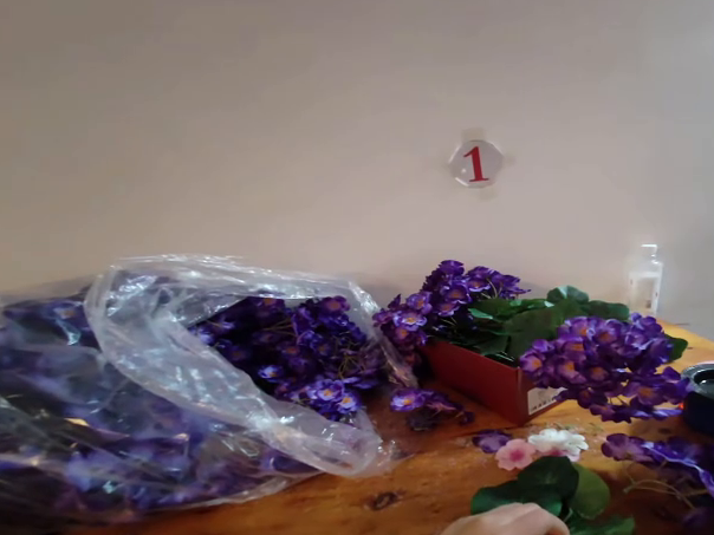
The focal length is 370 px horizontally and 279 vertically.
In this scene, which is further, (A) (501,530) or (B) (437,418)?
(B) (437,418)

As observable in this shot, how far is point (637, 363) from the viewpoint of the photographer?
0.286m

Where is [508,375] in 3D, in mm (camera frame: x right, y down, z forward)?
(181, 175, 410)

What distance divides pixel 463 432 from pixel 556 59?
821 mm

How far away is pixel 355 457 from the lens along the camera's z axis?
34.3 centimetres

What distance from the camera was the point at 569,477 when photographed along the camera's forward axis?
0.265m

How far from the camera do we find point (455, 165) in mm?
709

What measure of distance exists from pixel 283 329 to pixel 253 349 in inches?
2.48

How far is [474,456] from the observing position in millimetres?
373

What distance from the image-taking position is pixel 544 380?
34.5 cm

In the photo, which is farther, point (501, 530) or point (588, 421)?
point (588, 421)

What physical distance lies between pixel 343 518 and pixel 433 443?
14.0 cm

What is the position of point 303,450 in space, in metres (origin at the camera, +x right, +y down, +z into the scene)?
(-0.052, 0.225, 0.339)

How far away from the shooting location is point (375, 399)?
544mm

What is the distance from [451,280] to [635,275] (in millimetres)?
457

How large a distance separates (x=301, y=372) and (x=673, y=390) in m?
0.514

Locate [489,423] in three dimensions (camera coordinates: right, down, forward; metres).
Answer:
(0.169, 0.276, 0.435)

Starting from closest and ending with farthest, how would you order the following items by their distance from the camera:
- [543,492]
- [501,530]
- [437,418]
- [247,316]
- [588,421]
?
[501,530] → [543,492] → [588,421] → [437,418] → [247,316]

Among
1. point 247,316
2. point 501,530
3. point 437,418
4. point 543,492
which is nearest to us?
point 501,530

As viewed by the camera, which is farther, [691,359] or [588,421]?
[691,359]

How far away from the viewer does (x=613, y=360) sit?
0.954 feet

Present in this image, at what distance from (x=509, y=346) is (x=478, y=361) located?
5.3 centimetres

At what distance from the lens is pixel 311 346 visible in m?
0.638
